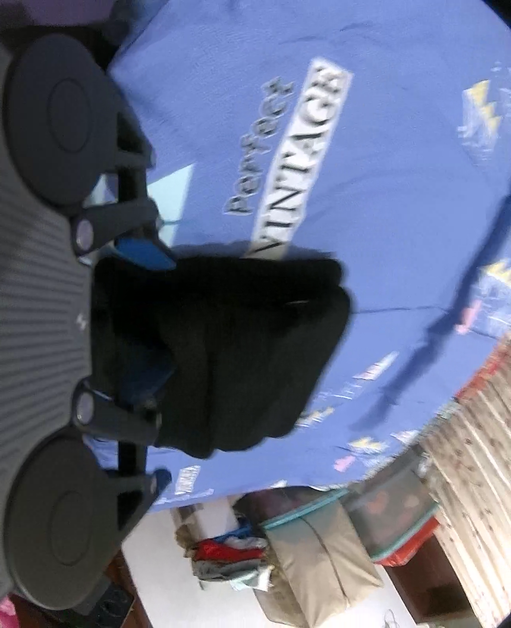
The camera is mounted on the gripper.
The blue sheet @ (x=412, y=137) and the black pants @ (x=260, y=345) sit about 218 millimeters from each other.
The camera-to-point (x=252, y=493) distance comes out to 880 millimeters.
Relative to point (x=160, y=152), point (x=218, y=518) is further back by 632 millimeters.
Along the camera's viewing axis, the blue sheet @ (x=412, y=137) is 180 millimeters out.
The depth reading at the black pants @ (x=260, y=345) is 184 millimeters.
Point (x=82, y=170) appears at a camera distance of 54 millimeters.
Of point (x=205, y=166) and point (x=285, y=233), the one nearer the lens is point (x=205, y=166).
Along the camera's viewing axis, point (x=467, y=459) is 980 millimeters out.
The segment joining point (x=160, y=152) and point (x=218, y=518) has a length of 949 millimeters.
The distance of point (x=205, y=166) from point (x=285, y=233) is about 85 millimeters.
